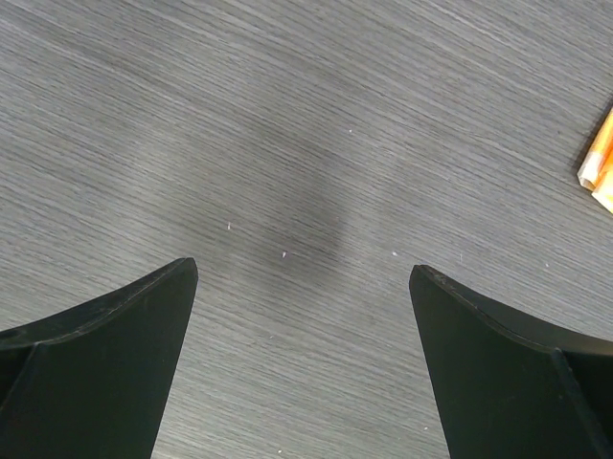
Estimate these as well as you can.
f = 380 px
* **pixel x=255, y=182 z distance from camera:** 0.207 m
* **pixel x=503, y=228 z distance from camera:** 0.221 m
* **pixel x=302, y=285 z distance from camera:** 0.217 m
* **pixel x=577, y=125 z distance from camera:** 0.215 m
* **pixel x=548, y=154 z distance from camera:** 0.216 m
